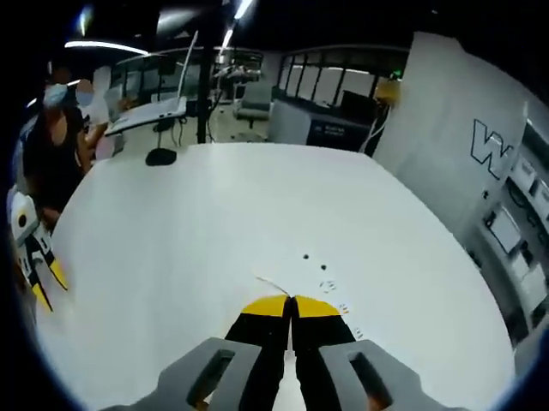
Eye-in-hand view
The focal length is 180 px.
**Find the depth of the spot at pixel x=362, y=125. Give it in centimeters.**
195.5 centimetres.

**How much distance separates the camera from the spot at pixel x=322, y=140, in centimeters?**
196.2 centimetres.

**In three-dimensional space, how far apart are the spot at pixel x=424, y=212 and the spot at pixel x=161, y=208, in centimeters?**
78.0 centimetres.

